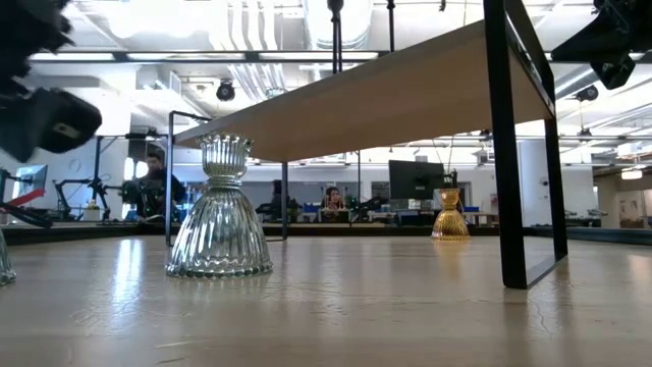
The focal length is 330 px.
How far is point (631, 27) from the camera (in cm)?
38.4
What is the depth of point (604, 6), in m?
0.413
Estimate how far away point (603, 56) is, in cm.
42.7
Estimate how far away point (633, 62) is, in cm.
45.3
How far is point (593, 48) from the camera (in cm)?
41.8
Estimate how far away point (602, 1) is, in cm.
45.7
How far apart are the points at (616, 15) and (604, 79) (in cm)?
12.1
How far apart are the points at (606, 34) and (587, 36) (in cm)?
1.9
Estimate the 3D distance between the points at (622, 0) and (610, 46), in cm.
7.9
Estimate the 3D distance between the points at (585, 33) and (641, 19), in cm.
5.3
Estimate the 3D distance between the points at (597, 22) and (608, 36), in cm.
2.6
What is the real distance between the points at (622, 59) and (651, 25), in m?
0.061
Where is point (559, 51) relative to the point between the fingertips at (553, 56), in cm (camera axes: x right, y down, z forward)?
0.2, -0.4, -0.8
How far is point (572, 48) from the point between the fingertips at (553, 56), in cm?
2.1
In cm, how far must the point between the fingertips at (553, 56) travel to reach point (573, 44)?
2.4
